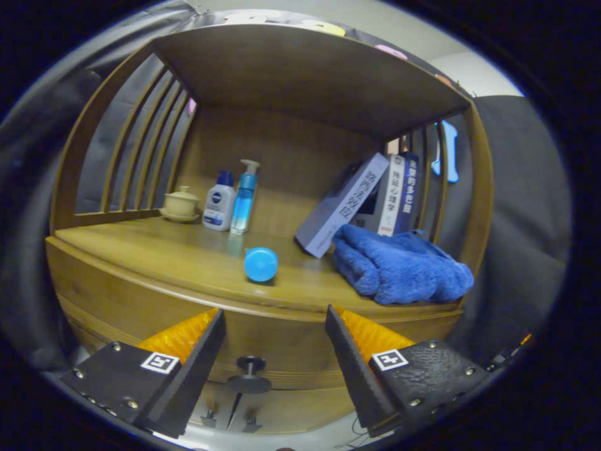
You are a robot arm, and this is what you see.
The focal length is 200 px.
Prompt: How far is the spot at (119, 245) from where the picture was taken in inches?
Response: 6.3 in

Prompt: Between the spot at (314, 289) and the spot at (404, 157), how far is it in inches?
Response: 14.1 in

Prompt: Distance of the spot at (161, 129) from the lens in inches?
Response: 12.0 in

Prompt: Depth comparison between the spot at (365, 373) and the spot at (402, 252): which is farther?
Response: The spot at (402, 252)

